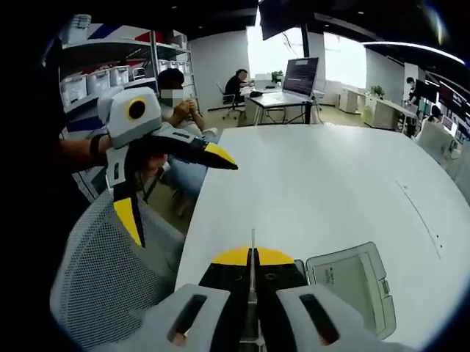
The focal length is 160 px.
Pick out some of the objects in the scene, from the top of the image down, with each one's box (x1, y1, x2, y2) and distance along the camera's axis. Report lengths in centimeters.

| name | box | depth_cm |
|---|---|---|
| black computer monitor | [283, 58, 318, 97] | 69.0 |
| white storage bin | [159, 60, 169, 72] | 156.5 |
| green potted plant | [272, 70, 283, 83] | 228.3 |
| office chair | [216, 82, 243, 120] | 339.7 |
| white desk | [339, 87, 366, 114] | 326.9 |

